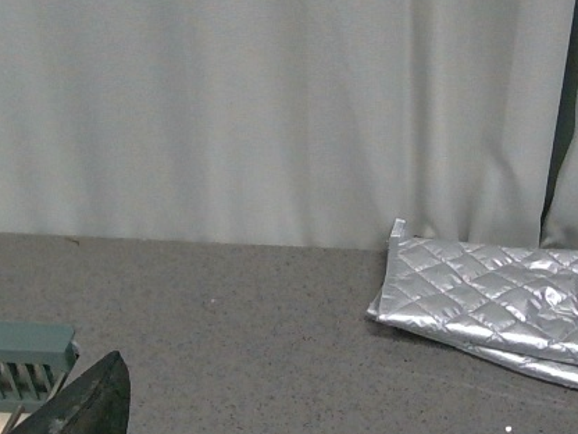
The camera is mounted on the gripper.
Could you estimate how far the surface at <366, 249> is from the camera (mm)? Around 649 mm.
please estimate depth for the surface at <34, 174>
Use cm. Around 64.1 cm.
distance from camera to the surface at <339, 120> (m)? Around 0.581 m.
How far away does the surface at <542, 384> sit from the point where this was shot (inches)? Around 18.3 in.
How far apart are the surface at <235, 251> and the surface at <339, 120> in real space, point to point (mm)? Around 190 mm.
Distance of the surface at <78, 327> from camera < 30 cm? Nope.
